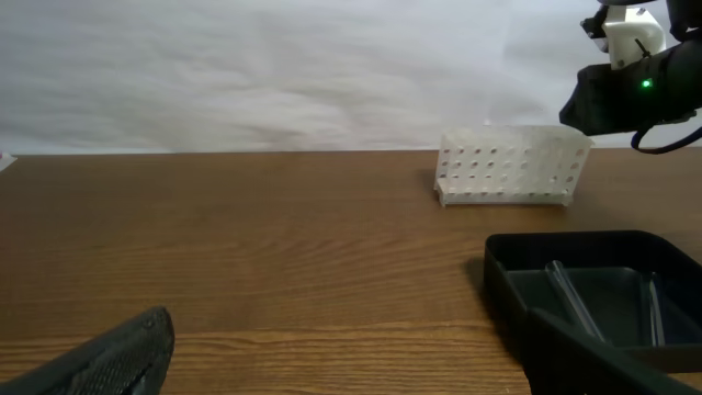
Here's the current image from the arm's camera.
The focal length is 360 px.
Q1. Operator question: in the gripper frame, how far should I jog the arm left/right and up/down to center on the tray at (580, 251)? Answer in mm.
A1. Right by 234mm, then down by 133mm

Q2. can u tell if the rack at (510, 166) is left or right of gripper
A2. Right

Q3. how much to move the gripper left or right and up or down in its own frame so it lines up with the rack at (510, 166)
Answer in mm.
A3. Right by 205mm, then down by 91mm

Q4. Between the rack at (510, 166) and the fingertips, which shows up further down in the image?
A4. The fingertips

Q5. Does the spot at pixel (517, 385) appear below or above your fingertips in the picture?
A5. Below

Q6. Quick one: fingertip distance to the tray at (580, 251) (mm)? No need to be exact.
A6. 356mm

